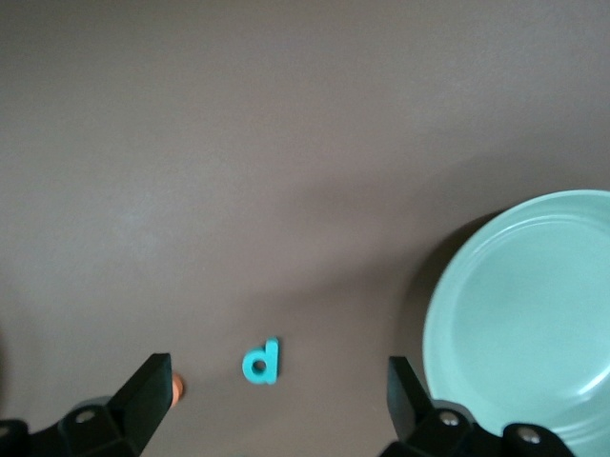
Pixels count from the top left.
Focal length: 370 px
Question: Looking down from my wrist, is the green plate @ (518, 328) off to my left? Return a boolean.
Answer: False

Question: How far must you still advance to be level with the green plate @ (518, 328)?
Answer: The remaining forward travel before the fingers are even with the green plate @ (518, 328) is 9.3 centimetres.

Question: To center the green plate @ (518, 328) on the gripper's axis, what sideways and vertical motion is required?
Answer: To line the gripper up with the green plate @ (518, 328) in its own frame, it should move 16.2 centimetres right and 2.2 centimetres down.

